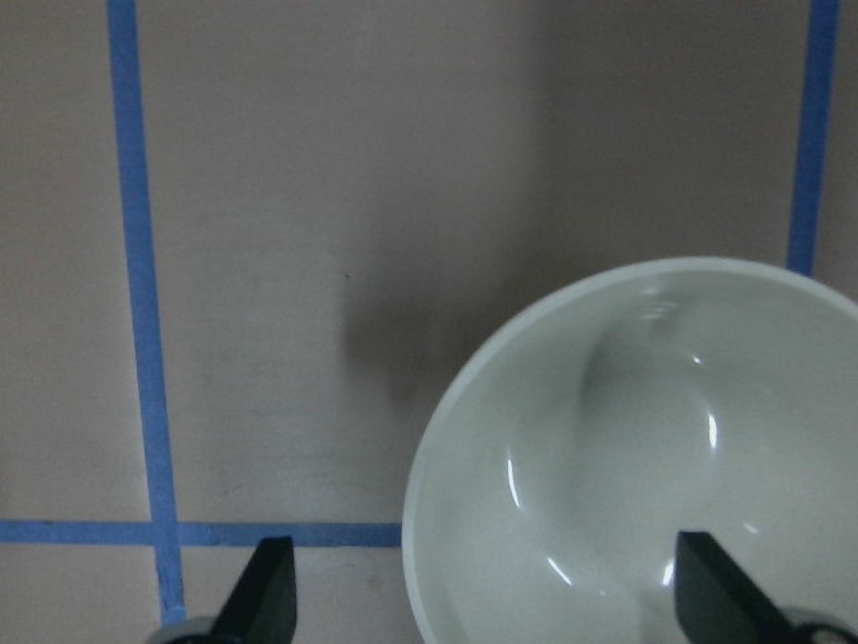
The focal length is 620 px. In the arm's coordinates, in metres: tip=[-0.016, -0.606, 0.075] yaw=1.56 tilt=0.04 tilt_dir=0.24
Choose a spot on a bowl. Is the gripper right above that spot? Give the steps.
Bowl: at (668, 396)
Going straight down, the gripper lands at: (465, 450)
Offset right in the image ≈ 0.074 m
Offset up in the image ≈ 0.020 m
Image right, in the arm's axes = (cos(yaw), sin(yaw)) = (cos(1.56), sin(1.56)) = (0.011, 1.000)
Image up, in the arm's axes = (-sin(yaw), cos(yaw)) = (-1.000, 0.011)
Move = offset right * image right + offset up * image up = 0.074 * (0.011, 1.000) + 0.020 * (-1.000, 0.011) = (-0.019, 0.074) m
Goal = tip + move = (-0.016, -0.606) + (-0.019, 0.074) = (-0.035, -0.532) m
Distance to move = sqrt((-0.019)^2 + 0.074^2) = 0.076 m
Lined up (within 0.02 m)? 0.076 >= 0.02, so no
